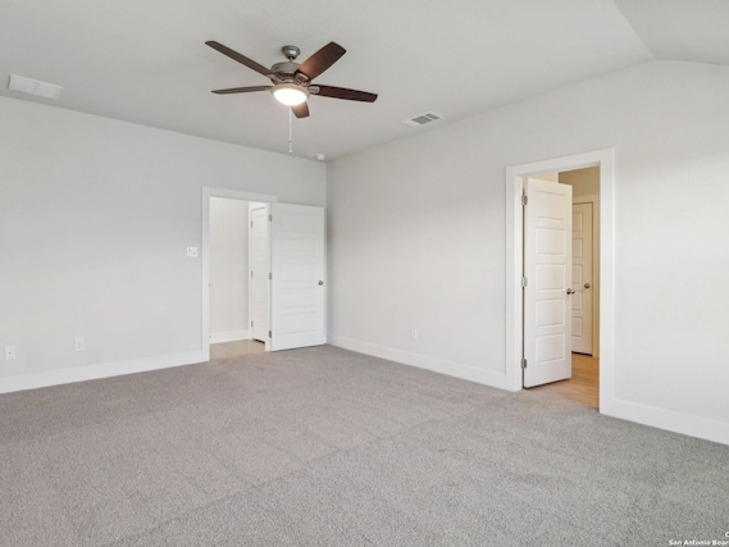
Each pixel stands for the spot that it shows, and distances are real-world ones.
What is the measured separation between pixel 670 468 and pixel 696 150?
86.0 inches

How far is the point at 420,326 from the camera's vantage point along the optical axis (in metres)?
5.04

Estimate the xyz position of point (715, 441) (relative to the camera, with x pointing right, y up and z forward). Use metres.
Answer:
(2.45, -1.17, 2.86)

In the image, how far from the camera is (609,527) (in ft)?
6.39

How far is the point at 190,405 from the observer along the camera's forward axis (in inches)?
145

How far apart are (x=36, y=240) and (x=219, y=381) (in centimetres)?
231

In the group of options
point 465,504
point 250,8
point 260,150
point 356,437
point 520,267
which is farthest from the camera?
point 260,150

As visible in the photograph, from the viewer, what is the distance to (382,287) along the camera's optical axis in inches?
220

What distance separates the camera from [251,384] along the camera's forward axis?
4322 millimetres

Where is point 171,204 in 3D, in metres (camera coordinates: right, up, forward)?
(-2.35, 0.84, 5.04)

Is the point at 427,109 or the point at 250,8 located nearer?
the point at 250,8

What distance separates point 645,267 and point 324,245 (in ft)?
14.3

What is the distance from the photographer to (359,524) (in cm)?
198

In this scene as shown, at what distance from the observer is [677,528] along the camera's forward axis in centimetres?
194

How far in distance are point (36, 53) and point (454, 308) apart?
4310 mm

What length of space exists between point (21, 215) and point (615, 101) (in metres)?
5.54

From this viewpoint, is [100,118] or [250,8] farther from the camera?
[100,118]

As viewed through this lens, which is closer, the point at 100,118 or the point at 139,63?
the point at 139,63

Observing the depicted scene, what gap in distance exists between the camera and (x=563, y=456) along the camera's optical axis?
2669 millimetres

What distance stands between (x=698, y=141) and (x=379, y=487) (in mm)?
3214

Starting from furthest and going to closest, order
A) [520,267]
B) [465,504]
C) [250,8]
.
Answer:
[520,267]
[250,8]
[465,504]

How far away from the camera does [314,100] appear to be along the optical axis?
13.1ft

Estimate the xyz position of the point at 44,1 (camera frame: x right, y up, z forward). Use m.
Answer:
(-1.94, 1.65, 2.53)
